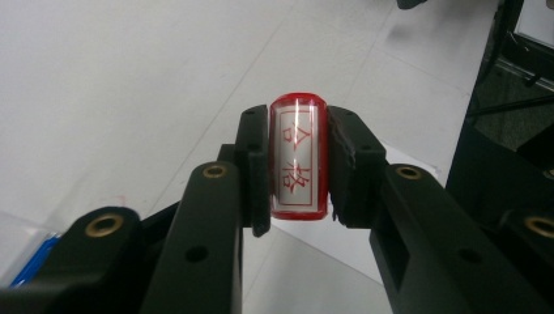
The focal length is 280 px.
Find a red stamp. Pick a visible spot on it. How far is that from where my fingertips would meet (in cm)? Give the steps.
Where the fingertips would meet: pixel (289, 144), depth ≈ 10.8 cm
Red stamp: pixel (298, 157), depth ≈ 9.8 cm
Forward = object depth - fingertip depth = 9.8 - 10.8 = -1.0 cm
Right of the fingertips ≈ 0.3 cm
Down from the fingertips ≈ 0.5 cm
Distance = √(forward² + right² + down²) = √((-1.0)² + 0.3² + 0.5²) = 1.2 cm
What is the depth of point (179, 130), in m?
0.234
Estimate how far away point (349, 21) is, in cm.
29.3
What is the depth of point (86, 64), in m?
0.247
